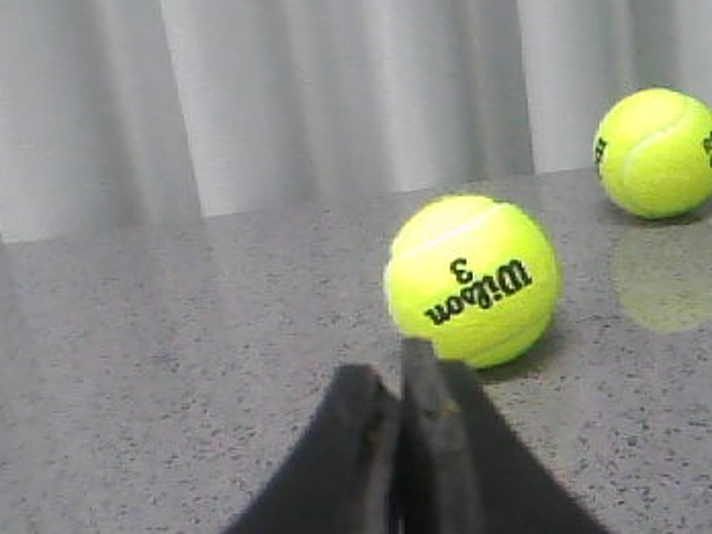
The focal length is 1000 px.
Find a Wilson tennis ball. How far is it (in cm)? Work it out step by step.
Pixel: (473, 281)
Edge pixels: (390, 255), (555, 303)
Size in pixels = √((555 - 390)² + (303 - 255)²) = 172 px
Actual size ≈ 6.5 cm
Depth = focal length · actual size / size in pixels = 1000 · 6.5 / 172 = 37.8 cm
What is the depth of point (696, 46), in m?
0.648
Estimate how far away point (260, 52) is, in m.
0.666
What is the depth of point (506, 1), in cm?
64.9
